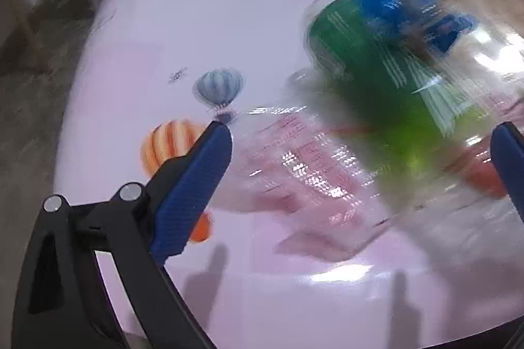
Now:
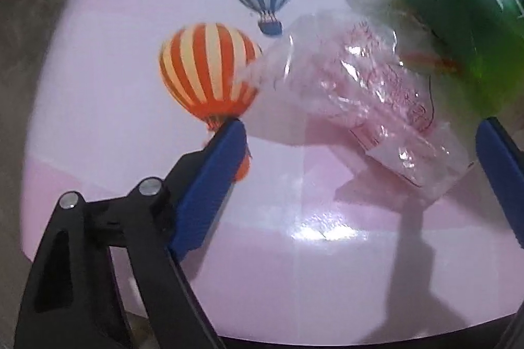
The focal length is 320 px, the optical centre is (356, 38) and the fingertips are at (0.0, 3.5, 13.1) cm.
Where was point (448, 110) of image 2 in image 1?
[366, 173]
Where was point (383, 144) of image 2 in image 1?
[307, 210]
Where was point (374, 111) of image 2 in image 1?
[298, 184]
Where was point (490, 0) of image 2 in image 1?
[385, 80]
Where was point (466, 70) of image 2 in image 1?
[383, 136]
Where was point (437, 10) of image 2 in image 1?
[353, 89]
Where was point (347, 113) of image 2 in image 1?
[275, 188]
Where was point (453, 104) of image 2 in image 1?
[372, 167]
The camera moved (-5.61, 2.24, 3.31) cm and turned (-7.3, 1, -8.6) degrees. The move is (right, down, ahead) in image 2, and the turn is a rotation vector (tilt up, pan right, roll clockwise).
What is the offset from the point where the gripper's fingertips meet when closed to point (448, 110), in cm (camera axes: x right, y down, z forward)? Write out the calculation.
In image 1: (366, 173)
Lens distortion: small
Corrected for the turn = (366, 173) rotated by (7.3, -1, 8.6) degrees = (344, 127)
Disparity in x = 344 - 448 = -104 px
Pixels from centre = 344 - 356 = -12 px
Depth = (focal length * move right - pixels from centre * move ahead) / disparity = (320 * (-5.61) - (-12) * 3.31) / (-104) = (-1795.2 - (-39.72)) / (-104) = -1755.48 / (-104) = 16.9 cm
Right of the camera ~ 5.0 cm
Down from the camera ~ 4.0 cm
Offset = (right, down, depth) - fingertips = (5.0, 4.0, 16.9) - (0.0, 3.5, 13.1) = (5.0, 0.5, 3.8) cm
Between the fingers? no
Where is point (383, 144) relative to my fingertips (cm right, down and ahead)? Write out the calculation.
In image 1: (307, 210)
Lens distortion: too large to triangulate
Depth by eye ~ 14.0 cm
Right of the camera ~ 1.2 cm
Down from the camera ~ 4.9 cm
Offset = (right, down, depth) - fingertips = (1.2, 4.9, 14.0) - (0.0, 3.5, 13.1) = (1.2, 1.4, 0.9) cm
Between the fingers? maybe
